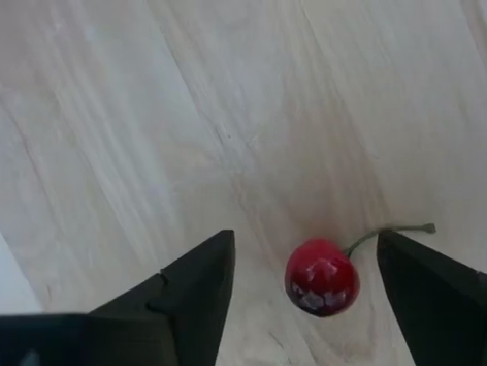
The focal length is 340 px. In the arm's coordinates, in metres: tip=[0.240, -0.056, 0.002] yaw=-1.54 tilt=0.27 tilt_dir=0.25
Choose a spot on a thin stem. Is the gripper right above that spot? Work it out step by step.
Thin stem: at (414, 227)
Spot straight below the gripper: (309, 246)
Gap right in the picture ~ 0.036 m
Gap up in the picture ~ 0.005 m
Picture right, in the arm's axes = (cos(yaw), sin(yaw)) = (cos(-1.54), sin(-1.54)) = (0.031, -1.000)
Picture up, in the arm's axes = (-sin(yaw), cos(yaw)) = (1.000, 0.031)
Move = gap right * picture right + gap up * picture up = 0.036 * (0.031, -1.000) + 0.005 * (1.000, 0.031) = (0.006, -0.036) m
Target = tip + move = (0.240, -0.056) + (0.006, -0.036) = (0.246, -0.092) m
Length of the move = sqrt(0.006**2 + (-0.036)**2) = 0.036 m
Lined up (within 0.02 m)? 0.036 >= 0.02, so no
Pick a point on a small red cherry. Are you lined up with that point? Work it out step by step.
Small red cherry: at (322, 278)
Spot straight below the gripper: (309, 246)
Gap right in the picture ~ 0.004 m
Gap up in the picture ~ -0.007 m
Picture right, in the arm's axes = (cos(yaw), sin(yaw)) = (cos(-1.54), sin(-1.54)) = (0.031, -1.000)
Picture up, in the arm's axes = (-sin(yaw), cos(yaw)) = (1.000, 0.031)
Move = gap right * picture right + gap up * picture up = 0.004 * (0.031, -1.000) + (-0.007) * (1.000, 0.031) = (-0.007, -0.004) m
Target = tip + move = (0.240, -0.056) + (-0.007, -0.004) = (0.233, -0.060) m
Length of the move = sqrt((-0.007)**2 + (-0.004)**2) = 0.008 m
Lined up (within 0.02 m)? 0.008 < 0.02, so yes
